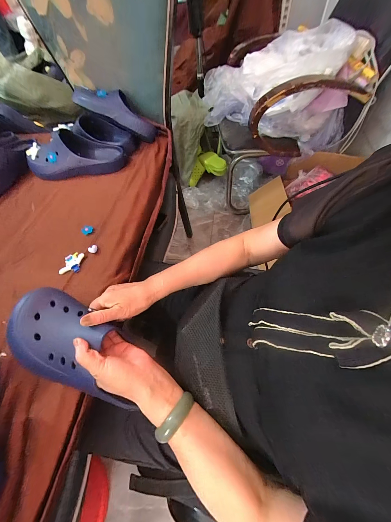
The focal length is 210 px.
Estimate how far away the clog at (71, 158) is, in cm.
60.4
